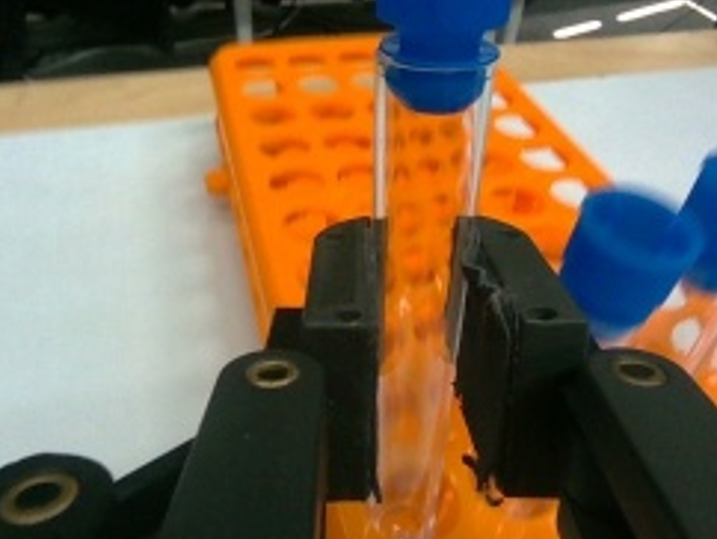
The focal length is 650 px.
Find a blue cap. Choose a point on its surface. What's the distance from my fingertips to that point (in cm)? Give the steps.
Where the fingertips would meet: at (410, 295), depth ≈ 11.4 cm
Blue cap: at (635, 241), depth ≈ 8.7 cm
Ahead = object depth - fingertip depth = 8.7 - 11.4 = -2.7 cm
Right of the fingertips ≈ 2.8 cm
Down from the fingertips ≈ -0.9 cm
Straight-line distance = √(ahead² + right² + down²) = √((-2.7)² + 2.8² + (-0.9)²) = 4.0 cm
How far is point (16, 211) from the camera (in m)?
0.267
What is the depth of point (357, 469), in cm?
8.7
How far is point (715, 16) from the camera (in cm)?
227.3
